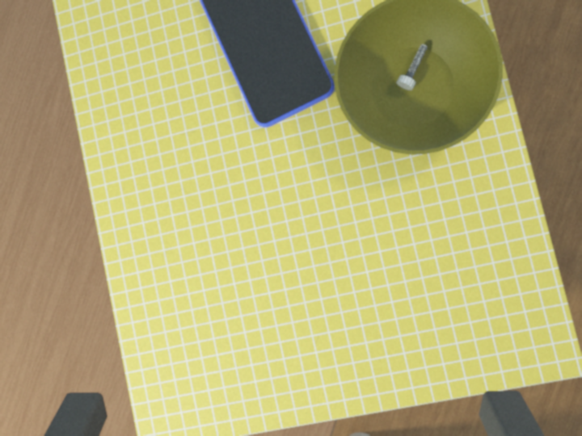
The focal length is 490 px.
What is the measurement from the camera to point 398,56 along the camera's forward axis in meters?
0.42

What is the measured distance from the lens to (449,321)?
40.4 centimetres

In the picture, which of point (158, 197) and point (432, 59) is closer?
point (432, 59)

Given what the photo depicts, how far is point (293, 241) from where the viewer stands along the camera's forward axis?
1.401 feet

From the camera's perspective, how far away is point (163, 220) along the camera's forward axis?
446 millimetres

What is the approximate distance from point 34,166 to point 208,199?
0.18m

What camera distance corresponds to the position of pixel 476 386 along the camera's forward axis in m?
0.40

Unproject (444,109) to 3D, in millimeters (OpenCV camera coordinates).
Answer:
(128, -91, 408)

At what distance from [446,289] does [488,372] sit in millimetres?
74

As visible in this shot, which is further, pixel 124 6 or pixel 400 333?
pixel 124 6

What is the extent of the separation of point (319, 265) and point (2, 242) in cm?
30.7

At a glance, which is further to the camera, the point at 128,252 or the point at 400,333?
the point at 128,252

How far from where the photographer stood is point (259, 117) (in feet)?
1.40

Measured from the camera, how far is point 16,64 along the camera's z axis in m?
0.48

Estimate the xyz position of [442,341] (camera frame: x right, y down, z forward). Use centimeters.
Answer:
(12.5, 10.2, 40.4)

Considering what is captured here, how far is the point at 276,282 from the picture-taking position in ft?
1.40

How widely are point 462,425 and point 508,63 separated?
2.699ft
